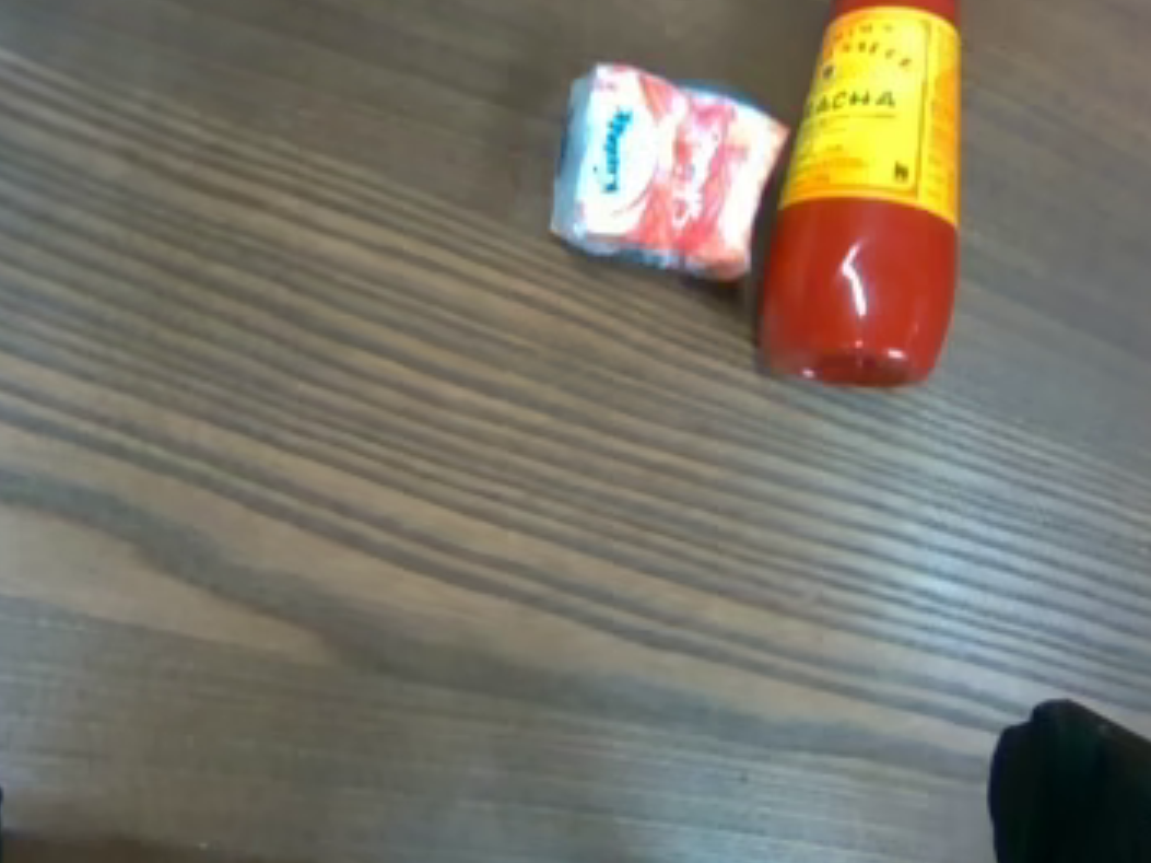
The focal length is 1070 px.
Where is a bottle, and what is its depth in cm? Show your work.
Location: (860, 264)
Edge pixels: (804, 119), (955, 149)
Size in the image = sqrt((955 - 804)^2 + (149 - 119)^2) = 154 px
Actual size ≈ 4.9 cm
Distance = focal length * actual size / size in the image = 1070 * 4.9 / 154 = 34.0 cm
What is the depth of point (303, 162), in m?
0.33
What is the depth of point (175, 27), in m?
0.32
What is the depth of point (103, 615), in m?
0.31
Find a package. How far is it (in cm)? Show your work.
Location: (673, 149)
Edge pixels: (564, 147), (760, 202)
Size in the image = sqrt((760 - 564)^2 + (202 - 147)^2) = 204 px
Actual size ≈ 6.6 cm
Distance = focal length * actual size / size in the image = 1070 * 6.6 / 204 = 34.6 cm
